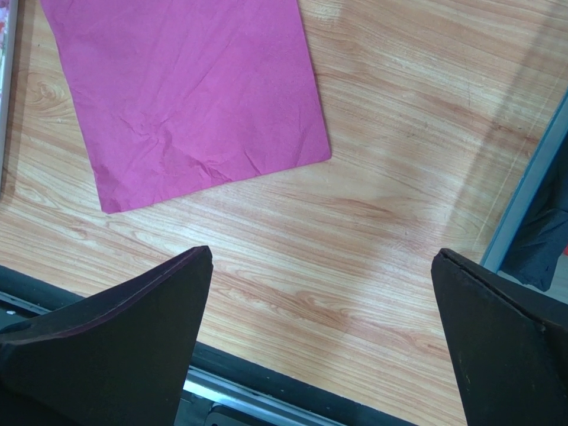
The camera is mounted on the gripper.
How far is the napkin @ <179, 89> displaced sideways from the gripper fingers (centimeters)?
Just about 11.3 centimeters to the left.

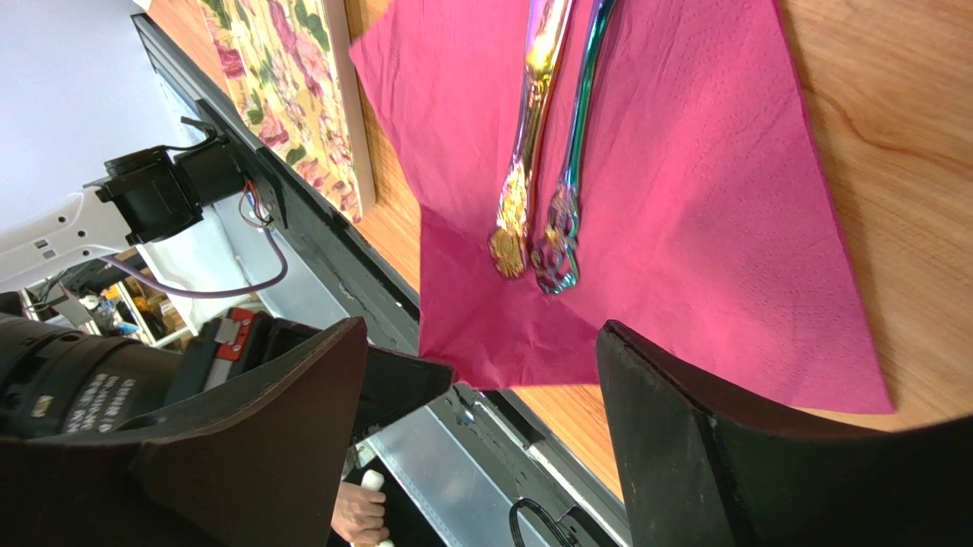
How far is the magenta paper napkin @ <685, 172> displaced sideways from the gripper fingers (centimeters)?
Just about 6.6 centimeters to the right.

